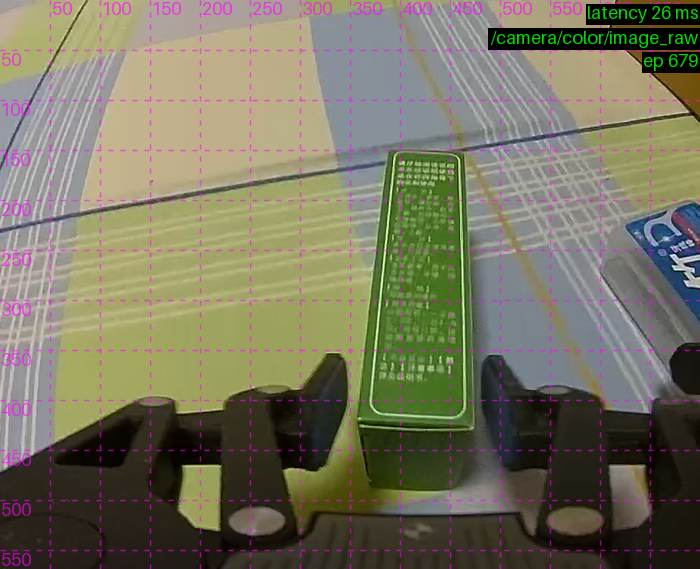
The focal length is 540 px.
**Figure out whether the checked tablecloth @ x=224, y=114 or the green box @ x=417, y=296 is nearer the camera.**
green box

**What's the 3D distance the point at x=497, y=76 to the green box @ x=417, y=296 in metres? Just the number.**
0.236

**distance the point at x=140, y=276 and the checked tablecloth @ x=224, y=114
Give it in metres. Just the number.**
0.123

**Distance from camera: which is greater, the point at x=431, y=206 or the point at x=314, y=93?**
point at x=314, y=93

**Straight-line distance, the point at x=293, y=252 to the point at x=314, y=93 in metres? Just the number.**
0.126

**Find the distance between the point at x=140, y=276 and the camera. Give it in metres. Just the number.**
0.246

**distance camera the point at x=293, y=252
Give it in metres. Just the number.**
0.251

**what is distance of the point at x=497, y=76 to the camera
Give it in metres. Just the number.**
0.330

